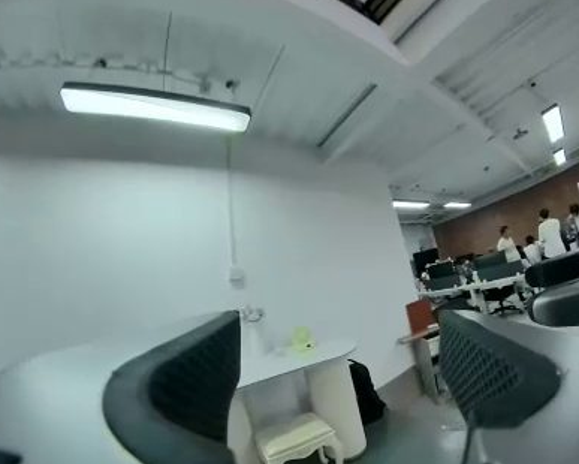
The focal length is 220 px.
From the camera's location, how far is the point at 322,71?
4.561 ft

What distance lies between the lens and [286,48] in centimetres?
119.9

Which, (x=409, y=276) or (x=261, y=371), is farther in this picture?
(x=409, y=276)

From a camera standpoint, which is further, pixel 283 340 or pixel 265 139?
pixel 265 139

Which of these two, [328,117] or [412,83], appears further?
[328,117]

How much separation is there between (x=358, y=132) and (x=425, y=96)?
78.3 centimetres

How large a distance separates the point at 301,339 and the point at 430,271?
3.79 m

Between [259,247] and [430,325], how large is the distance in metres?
2.11

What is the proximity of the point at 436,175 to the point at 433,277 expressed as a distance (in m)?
2.10

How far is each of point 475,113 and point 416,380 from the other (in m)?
3.04

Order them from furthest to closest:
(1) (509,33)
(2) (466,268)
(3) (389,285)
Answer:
(2) (466,268) > (3) (389,285) > (1) (509,33)

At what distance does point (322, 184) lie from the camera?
88.50 inches

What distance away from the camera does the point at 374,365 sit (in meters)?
1.90

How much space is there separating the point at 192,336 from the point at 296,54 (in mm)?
1681

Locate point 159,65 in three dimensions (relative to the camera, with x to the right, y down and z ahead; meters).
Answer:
(-0.906, -1.031, 1.198)

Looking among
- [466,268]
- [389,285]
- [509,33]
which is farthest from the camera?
[466,268]

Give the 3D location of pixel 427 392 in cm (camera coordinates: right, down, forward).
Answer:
(130.9, 173.8, 183.1)

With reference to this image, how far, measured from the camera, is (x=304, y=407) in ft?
5.16

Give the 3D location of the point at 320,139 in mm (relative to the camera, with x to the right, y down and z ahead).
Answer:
(311, -982, 2264)

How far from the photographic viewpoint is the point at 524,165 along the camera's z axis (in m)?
2.94

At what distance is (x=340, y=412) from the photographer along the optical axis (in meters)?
1.16

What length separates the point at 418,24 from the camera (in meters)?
0.97

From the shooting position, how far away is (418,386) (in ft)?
6.35
